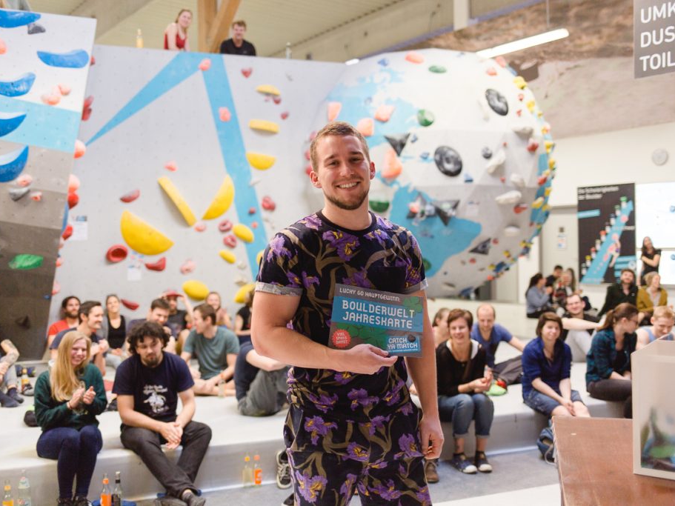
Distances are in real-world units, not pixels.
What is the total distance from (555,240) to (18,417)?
1006 centimetres

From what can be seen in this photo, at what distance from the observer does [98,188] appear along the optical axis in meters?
7.22

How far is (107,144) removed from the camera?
725cm

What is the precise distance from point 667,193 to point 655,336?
5.45 meters

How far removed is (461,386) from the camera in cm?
535

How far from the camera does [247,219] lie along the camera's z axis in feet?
25.9

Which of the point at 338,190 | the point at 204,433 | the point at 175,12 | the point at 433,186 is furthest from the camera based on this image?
the point at 175,12

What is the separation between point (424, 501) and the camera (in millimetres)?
1870

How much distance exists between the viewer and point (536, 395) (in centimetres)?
567

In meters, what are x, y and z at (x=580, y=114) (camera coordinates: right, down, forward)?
(3.98, -2.27, 12.10)

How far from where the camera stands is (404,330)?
1.86m

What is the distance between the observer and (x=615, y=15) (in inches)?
427

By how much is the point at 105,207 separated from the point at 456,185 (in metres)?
3.42

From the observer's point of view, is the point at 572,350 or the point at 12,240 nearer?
the point at 12,240

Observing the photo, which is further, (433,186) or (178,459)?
(433,186)

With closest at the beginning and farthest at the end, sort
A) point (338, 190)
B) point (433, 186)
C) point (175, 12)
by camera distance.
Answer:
point (338, 190) → point (433, 186) → point (175, 12)

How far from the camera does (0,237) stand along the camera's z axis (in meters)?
5.73

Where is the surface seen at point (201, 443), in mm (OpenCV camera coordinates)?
(-851, 1189, 4634)

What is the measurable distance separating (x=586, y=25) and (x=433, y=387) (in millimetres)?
10615

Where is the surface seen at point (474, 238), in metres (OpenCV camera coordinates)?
(1.37, -0.14, 7.40)

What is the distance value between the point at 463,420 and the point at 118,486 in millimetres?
2375

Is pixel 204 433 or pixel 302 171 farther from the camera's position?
pixel 302 171

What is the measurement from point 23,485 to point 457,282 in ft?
15.9
